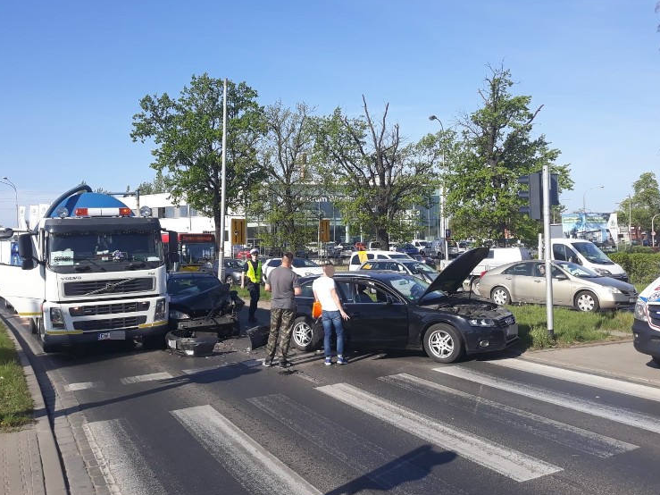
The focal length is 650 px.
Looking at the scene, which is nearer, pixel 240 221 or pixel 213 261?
pixel 240 221

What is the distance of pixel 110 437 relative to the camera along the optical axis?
6934 mm

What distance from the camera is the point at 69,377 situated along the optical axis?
10.4m

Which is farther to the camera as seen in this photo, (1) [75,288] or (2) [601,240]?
(2) [601,240]

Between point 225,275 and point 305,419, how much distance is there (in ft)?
72.2

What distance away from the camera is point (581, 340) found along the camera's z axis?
488 inches

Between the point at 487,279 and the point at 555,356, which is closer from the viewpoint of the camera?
the point at 555,356

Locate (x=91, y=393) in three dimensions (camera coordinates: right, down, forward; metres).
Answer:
(-3.36, 2.05, 9.15)

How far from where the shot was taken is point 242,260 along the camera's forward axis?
150 ft

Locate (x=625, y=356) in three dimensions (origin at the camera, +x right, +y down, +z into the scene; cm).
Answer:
(505, 185, 1113)

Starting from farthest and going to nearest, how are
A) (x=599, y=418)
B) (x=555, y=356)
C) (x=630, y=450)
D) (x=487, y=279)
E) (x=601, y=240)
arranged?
(x=601, y=240) → (x=487, y=279) → (x=555, y=356) → (x=599, y=418) → (x=630, y=450)

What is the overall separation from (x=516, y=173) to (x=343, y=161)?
10.4 metres

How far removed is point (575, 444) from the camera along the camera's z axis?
635 cm

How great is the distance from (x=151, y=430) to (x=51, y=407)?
6.61 feet

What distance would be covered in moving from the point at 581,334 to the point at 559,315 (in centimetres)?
204

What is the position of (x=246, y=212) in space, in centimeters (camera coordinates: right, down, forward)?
(-554, -236, 4313)

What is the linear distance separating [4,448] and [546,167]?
9.39 meters

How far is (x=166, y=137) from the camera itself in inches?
1912

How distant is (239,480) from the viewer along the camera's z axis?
5.57 m

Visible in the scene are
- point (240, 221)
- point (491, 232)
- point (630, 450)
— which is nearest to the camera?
point (630, 450)

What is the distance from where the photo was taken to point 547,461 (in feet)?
19.3

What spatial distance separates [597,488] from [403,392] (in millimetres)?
3679

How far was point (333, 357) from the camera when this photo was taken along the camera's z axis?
11.4 m
